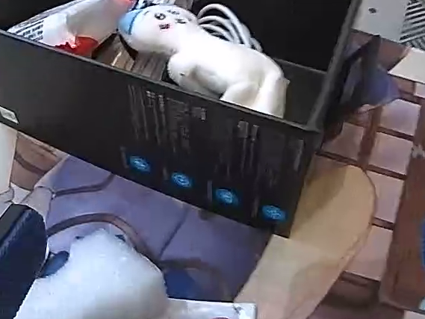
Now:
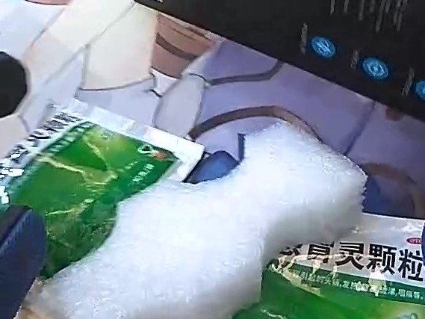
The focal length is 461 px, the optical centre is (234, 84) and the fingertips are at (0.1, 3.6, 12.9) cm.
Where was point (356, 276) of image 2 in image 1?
out of view
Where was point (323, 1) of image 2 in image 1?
[129, 130]
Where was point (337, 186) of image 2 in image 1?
[140, 281]
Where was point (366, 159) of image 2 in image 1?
[178, 255]
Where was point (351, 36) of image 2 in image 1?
[158, 156]
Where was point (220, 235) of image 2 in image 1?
out of view
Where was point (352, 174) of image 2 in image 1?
[153, 271]
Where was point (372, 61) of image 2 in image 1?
[178, 175]
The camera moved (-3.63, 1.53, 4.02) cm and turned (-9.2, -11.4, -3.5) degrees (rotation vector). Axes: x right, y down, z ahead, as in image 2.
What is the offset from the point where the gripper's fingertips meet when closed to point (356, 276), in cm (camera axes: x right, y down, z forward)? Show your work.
In image 1: out of view, so can't triangulate
Estimated depth: about 12.9 cm
Right of the camera: about 3.7 cm
Down from the camera: about 5.9 cm
Offset = (right, down, depth) - fingertips = (3.7, 5.9, 12.9) - (0.1, 3.6, 12.9) = (3.6, 2.3, 0.0) cm
Would the fingertips close on that exact spot? no
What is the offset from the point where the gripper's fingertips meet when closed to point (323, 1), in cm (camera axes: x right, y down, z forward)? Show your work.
In image 1: (129, 130)
Lens distortion: small
With the camera's turn undone = (129, 130) rotated by (9.2, 11.4, 3.5) degrees = (222, 52)
Parallax in x = 222 - 323 = -101 px
Pixels from centre = 222 - 234 = -12 px
Depth = (focal length * move right - pixels from centre * move ahead) / parallax = (461 * (-3.63) - (-12) * 4.02) / (-101) = (-1673.43 - (-48.24)) / (-101) = -1625.19 / (-101) = 16.1 cm
Right of the camera = (x - centre x) * depth / focal length = (323 - 234) * 16.1 / 461 = 3.1 cm
Down from the camera = (y - centre y) * depth / focal length = (1 - 84) * 16.1 / 461 = -2.9 cm
Offset = (right, down, depth) - fingertips = (3.1, -2.9, 16.1) - (0.1, 3.6, 12.9) = (3.0, -6.5, 3.2) cm
Would the fingertips close on that exact spot? no
